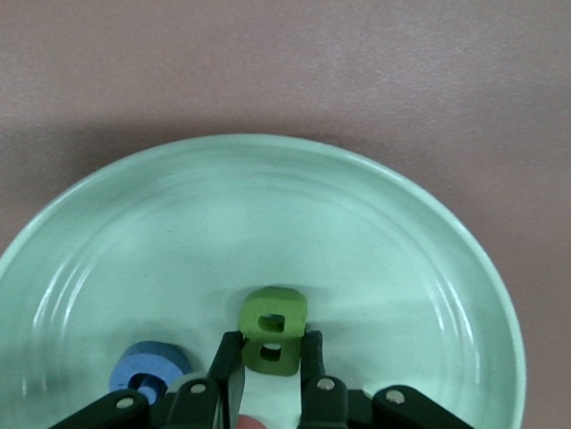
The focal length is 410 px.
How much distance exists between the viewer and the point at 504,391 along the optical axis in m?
0.146

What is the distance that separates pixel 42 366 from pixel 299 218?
0.376 feet

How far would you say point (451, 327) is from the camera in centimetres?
15.6

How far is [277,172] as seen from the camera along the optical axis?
0.469 ft

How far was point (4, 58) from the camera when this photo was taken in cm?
14.3

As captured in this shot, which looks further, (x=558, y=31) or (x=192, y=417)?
(x=558, y=31)

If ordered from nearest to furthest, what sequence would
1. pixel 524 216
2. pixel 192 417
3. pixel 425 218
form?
pixel 192 417 < pixel 425 218 < pixel 524 216

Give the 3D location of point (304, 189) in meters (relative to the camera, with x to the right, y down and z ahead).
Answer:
(0.007, -0.009, 0.147)

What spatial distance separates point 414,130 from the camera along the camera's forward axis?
0.148 meters

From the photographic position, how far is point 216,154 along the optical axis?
13.2cm

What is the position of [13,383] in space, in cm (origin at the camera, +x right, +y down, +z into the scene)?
(-10.0, 6.2, 15.3)

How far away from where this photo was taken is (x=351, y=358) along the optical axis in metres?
0.165

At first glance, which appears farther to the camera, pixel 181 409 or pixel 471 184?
pixel 471 184

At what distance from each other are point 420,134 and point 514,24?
0.050 meters

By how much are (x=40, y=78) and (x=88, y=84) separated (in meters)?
0.017

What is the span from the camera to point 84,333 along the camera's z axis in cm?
16.2

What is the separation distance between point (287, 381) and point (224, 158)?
9.5cm

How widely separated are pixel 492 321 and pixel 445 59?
0.095 metres

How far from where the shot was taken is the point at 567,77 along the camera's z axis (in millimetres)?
143

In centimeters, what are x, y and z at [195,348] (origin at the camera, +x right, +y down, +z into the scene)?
(-3.6, 5.4, 16.4)

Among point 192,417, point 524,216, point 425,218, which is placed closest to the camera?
point 192,417
